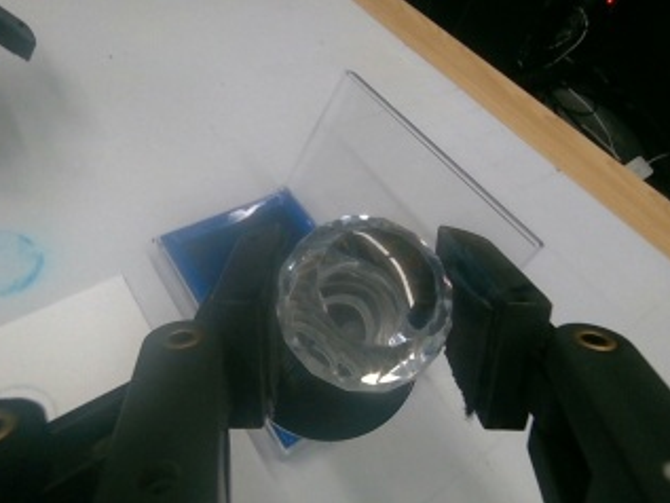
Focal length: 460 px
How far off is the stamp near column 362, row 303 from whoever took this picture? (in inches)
The camera is 3.4 inches from the stamp near column 362, row 303.
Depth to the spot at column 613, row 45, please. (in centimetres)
It's about 171.1 centimetres away.
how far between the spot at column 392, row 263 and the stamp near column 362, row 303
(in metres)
0.010 metres or so.
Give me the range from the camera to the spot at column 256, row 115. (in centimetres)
The camera is 35.6 centimetres from the spot at column 256, row 115.
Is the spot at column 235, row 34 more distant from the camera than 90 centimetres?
no
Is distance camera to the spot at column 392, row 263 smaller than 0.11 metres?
yes
